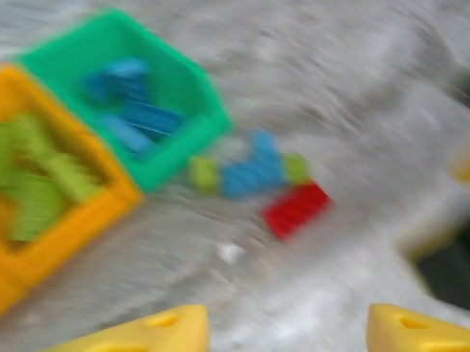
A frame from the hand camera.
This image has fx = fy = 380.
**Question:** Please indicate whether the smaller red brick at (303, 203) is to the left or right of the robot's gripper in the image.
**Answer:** right

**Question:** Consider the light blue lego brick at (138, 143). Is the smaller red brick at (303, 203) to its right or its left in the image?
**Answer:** right

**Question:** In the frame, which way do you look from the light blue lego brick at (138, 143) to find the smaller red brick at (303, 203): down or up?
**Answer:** down

